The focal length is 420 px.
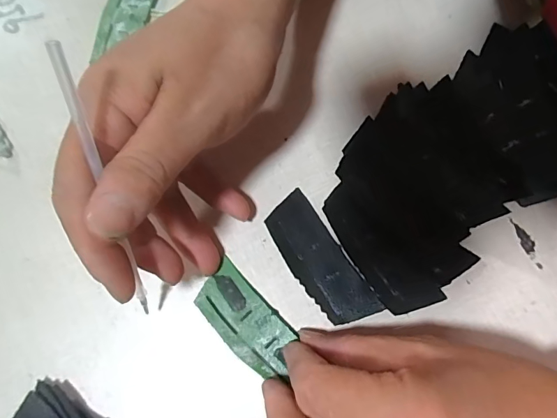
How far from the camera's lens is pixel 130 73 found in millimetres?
149

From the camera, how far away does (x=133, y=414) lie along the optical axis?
8.12 inches

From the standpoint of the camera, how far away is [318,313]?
21.5 cm

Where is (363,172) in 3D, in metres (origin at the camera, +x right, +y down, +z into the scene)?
(0.044, -0.019, 0.220)

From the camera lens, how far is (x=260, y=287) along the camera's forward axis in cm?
21.9

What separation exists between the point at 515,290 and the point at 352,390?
4.64 inches

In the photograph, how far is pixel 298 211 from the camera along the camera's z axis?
225mm

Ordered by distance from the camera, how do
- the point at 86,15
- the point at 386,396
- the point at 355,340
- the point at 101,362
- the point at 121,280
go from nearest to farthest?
the point at 386,396 → the point at 121,280 → the point at 355,340 → the point at 101,362 → the point at 86,15

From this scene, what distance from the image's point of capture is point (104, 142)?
15.2 cm

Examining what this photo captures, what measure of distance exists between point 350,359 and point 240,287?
6.6 centimetres

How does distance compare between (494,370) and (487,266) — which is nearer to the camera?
(494,370)

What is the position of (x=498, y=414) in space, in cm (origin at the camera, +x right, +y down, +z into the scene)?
(7.1, 6.7, 13.7)

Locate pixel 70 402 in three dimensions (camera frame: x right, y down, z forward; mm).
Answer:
(-100, 93, 201)

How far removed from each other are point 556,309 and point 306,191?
13.9 cm

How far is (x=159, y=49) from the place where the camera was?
0.151 meters

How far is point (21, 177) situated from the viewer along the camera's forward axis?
0.236m

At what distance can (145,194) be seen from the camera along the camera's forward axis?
150 millimetres

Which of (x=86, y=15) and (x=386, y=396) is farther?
(x=86, y=15)

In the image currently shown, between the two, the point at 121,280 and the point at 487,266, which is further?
the point at 487,266

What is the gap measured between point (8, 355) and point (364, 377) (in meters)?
0.180

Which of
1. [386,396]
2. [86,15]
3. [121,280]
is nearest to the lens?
[386,396]

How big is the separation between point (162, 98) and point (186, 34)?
2.6 cm

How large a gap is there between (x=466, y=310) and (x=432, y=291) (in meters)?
0.020
